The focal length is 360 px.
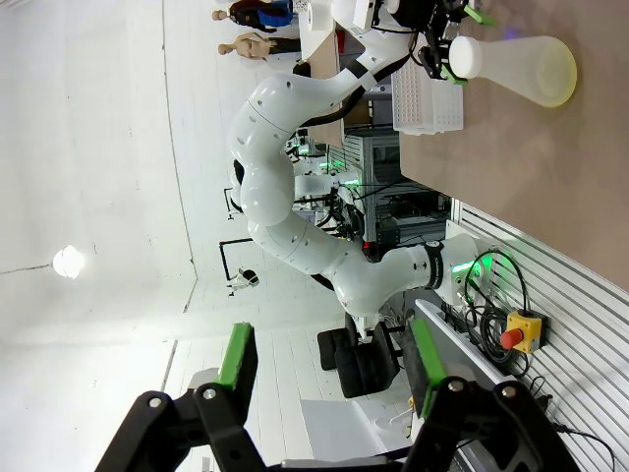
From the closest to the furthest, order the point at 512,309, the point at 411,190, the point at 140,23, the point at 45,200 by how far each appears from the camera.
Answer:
1. the point at 512,309
2. the point at 411,190
3. the point at 140,23
4. the point at 45,200

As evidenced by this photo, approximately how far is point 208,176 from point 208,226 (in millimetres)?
714

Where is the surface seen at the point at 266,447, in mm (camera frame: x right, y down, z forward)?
(-371, 1574, 2367)

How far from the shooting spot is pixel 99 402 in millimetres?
2654

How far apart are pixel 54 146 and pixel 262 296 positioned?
373.6 centimetres

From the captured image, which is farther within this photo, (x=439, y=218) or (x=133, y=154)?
(x=133, y=154)

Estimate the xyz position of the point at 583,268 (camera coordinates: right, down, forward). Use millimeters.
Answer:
(491, 53, 522)

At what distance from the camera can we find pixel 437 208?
2.29m

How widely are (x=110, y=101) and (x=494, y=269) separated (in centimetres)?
500.4

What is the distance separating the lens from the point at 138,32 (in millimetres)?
3853

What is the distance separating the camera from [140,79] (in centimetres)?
407.0

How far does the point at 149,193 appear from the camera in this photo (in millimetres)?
4576

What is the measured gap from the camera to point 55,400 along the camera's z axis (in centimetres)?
255.8

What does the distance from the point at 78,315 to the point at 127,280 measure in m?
0.97

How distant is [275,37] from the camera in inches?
165.61

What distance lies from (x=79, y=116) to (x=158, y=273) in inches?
102.20

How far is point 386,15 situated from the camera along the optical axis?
0.45 m

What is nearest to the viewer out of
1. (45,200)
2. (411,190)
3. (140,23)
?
(411,190)

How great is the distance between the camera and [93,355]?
10.844 feet

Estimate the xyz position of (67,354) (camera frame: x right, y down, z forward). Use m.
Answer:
(-2.868, 1.320, 3.254)

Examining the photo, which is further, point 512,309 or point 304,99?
point 512,309

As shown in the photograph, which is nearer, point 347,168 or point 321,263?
point 321,263

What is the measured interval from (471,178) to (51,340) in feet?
15.69
